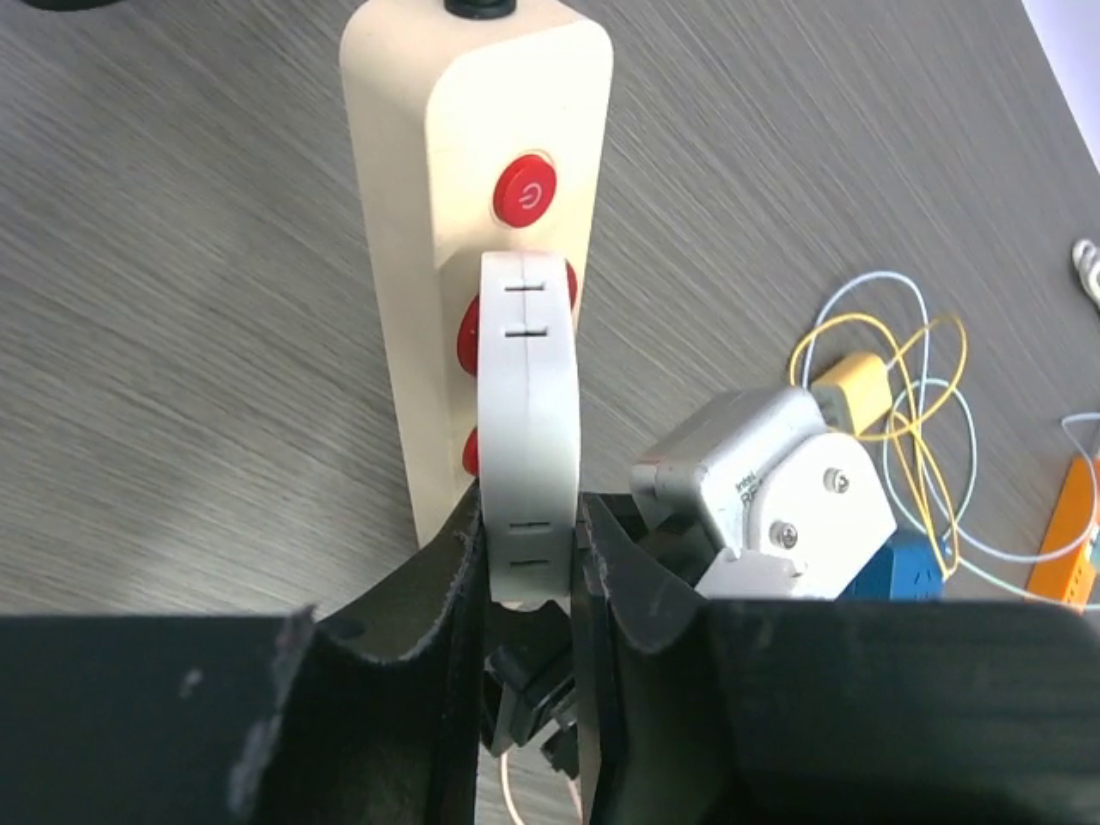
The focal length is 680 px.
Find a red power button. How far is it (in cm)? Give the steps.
Location: (525, 188)
Endpoints: (508, 224), (541, 158)
Size in the image = √((541 − 508)² + (224 − 158)²) = 74 px
Real size ≈ 1.5 cm
Depth = focal length × real size / size in the image = 680 × 1.5 / 74 = 13.8 cm
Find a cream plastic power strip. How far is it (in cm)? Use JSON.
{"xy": [475, 116], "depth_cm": 12.1}
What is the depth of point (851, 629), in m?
0.034
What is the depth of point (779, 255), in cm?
40.9
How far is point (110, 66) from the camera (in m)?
0.229
